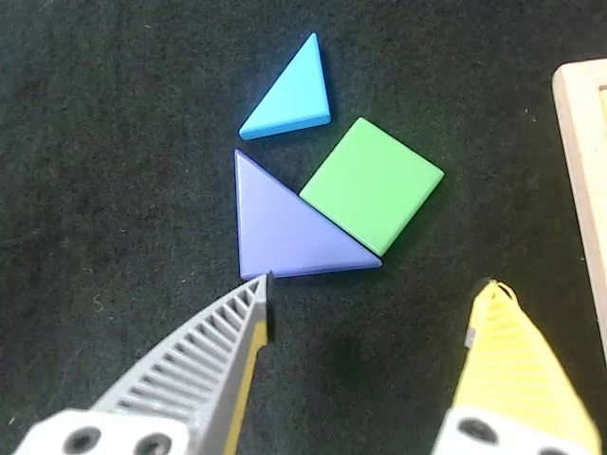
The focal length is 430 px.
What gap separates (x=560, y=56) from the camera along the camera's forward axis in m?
0.150

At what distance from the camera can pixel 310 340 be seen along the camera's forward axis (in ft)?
0.468

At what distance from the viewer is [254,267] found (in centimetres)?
14.1

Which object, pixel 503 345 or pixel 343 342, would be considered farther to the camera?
pixel 343 342

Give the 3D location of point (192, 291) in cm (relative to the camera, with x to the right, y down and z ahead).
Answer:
(-3.6, 2.4, 15.3)

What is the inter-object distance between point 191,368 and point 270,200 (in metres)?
0.068

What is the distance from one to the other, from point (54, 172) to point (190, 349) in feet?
0.389

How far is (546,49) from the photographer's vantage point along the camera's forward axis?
5.95 inches

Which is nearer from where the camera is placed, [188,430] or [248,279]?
[188,430]

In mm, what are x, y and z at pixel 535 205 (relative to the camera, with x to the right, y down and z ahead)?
(78, -6, 140)

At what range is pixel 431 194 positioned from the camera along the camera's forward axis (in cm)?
14.7

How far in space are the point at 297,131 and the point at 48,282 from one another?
11.0 cm

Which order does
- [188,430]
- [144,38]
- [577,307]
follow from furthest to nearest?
[144,38], [577,307], [188,430]

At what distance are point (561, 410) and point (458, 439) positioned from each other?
2.5 cm

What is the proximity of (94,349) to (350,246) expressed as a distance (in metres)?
0.098

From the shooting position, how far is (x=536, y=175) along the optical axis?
0.142m

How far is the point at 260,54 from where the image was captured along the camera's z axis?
171mm

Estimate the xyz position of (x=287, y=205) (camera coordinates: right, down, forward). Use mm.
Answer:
(-2, -6, 144)

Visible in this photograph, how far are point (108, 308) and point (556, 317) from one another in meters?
0.149

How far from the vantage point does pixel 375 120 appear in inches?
6.14

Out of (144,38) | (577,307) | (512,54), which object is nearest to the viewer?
(577,307)

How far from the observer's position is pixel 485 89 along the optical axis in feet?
0.498

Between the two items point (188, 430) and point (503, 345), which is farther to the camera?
point (503, 345)
